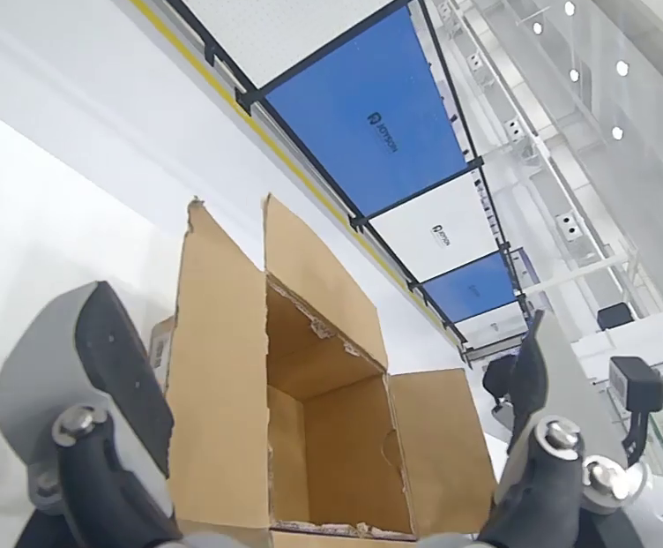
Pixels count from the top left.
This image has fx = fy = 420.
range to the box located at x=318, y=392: 657 mm
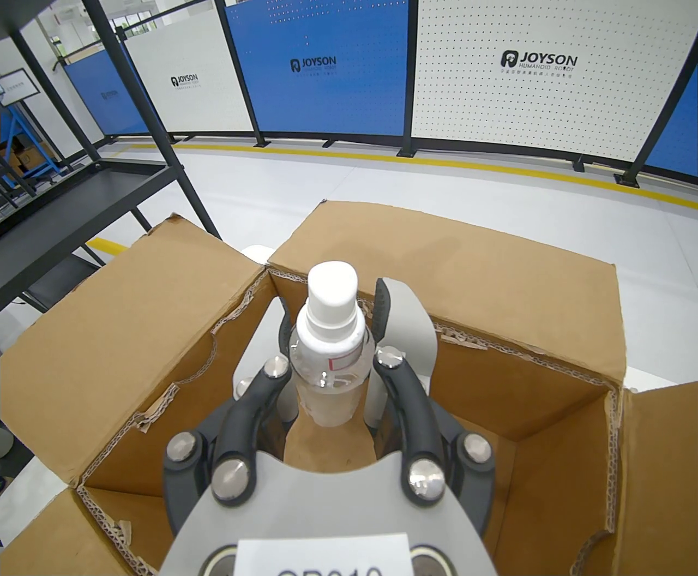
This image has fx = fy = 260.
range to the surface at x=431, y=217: 279 mm
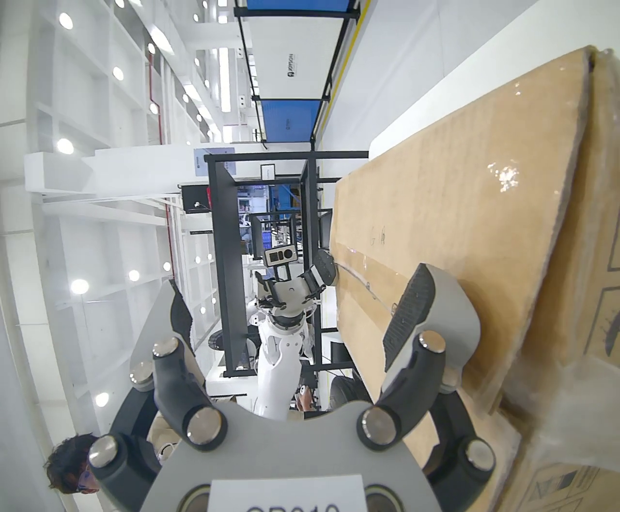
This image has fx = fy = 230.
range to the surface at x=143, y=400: 69 mm
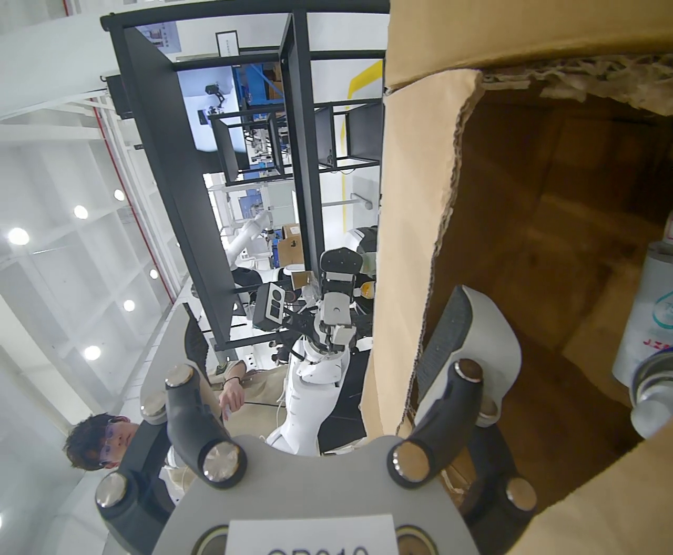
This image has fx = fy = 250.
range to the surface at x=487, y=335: 78 mm
